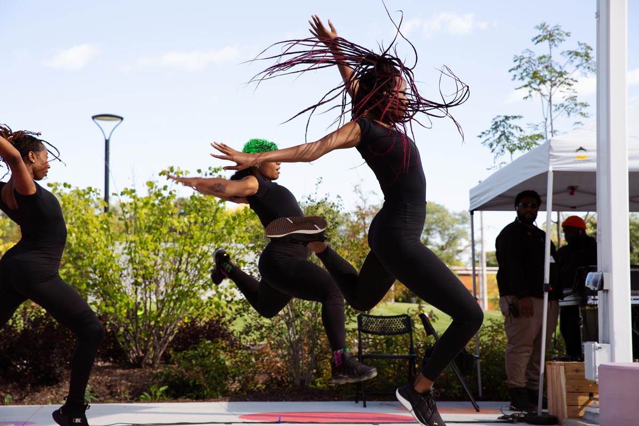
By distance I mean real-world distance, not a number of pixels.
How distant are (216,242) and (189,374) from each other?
6.72 ft

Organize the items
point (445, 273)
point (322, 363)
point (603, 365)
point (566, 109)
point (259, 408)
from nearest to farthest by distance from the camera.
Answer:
point (445, 273) → point (603, 365) → point (259, 408) → point (322, 363) → point (566, 109)

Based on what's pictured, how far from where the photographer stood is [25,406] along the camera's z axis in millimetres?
7379

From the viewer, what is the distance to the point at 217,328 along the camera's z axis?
9945 mm

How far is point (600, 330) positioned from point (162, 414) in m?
4.29

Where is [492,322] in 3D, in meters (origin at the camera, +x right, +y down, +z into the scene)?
(2.59, 1.64, 9.73)

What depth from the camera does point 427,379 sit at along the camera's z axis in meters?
3.71

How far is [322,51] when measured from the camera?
383 centimetres

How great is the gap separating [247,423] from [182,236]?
13.0 ft

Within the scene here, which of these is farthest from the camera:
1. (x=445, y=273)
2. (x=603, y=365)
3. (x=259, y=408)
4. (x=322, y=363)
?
(x=322, y=363)

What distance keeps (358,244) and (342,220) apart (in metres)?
0.58

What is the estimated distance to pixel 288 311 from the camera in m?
8.59

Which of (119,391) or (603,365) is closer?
(603,365)

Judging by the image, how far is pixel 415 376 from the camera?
13.7 feet

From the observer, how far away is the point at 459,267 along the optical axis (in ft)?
168

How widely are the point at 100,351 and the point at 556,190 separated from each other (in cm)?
703

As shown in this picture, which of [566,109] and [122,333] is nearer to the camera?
[122,333]

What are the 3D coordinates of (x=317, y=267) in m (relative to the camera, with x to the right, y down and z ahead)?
(-0.02, 0.36, 4.33)

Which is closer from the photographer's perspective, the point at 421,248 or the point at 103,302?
the point at 421,248

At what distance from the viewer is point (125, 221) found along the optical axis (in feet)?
31.0

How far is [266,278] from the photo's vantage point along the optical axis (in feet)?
14.4

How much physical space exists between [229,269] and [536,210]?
3642mm

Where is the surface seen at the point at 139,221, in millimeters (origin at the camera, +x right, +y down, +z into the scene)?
(-2676, 130, 9625)
